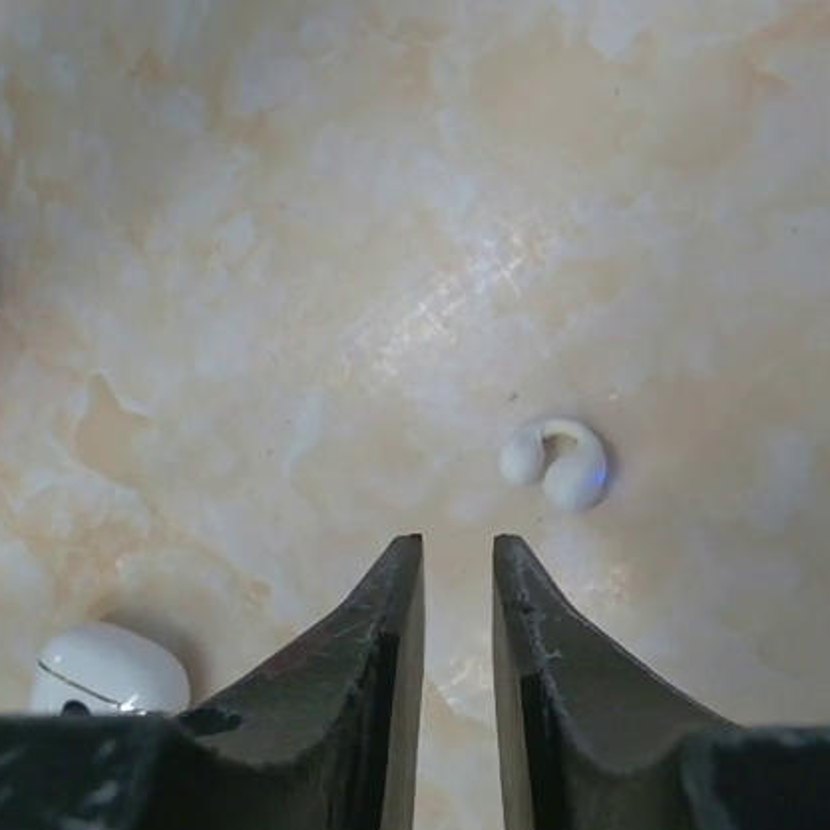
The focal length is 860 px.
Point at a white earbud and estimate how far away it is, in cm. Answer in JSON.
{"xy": [572, 484], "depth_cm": 22.2}
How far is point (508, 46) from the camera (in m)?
0.241
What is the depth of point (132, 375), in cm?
28.6
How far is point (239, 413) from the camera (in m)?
0.268
